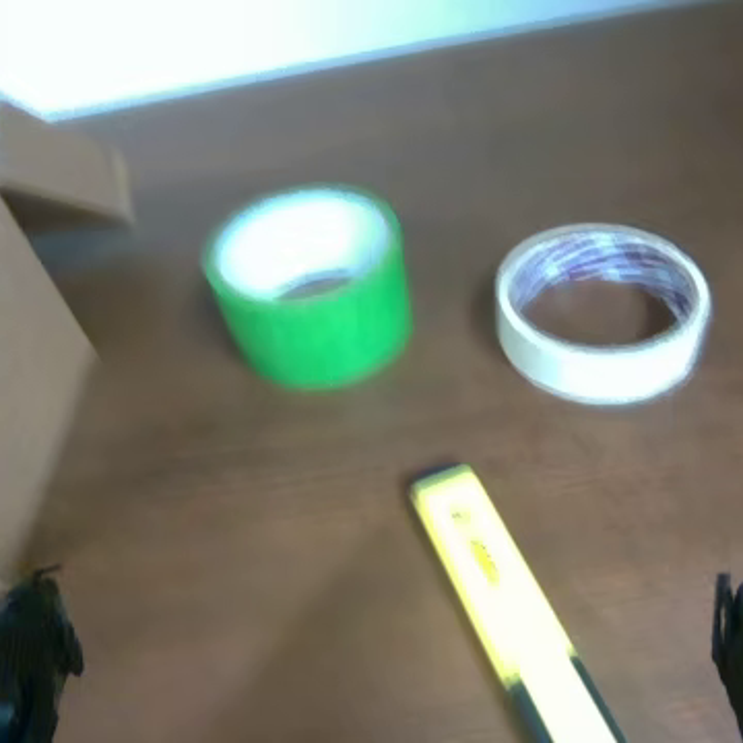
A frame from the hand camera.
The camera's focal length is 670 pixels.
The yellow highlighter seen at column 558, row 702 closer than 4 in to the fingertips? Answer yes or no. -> No
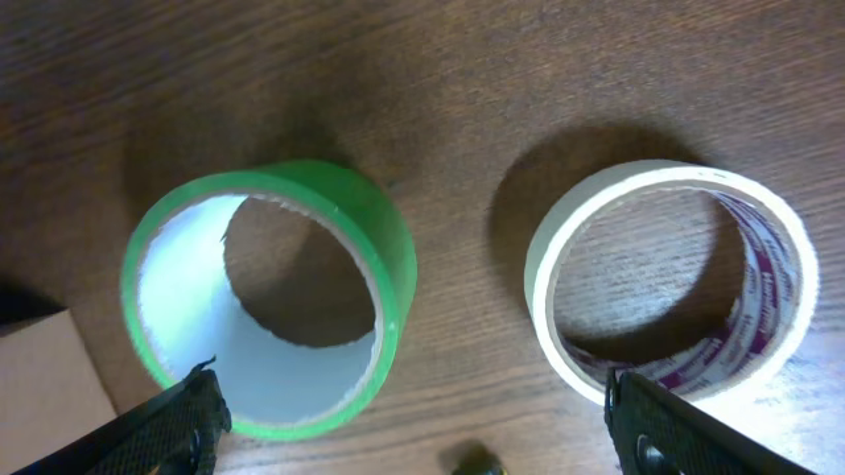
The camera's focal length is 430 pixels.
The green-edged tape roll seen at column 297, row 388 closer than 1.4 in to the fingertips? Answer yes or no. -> No
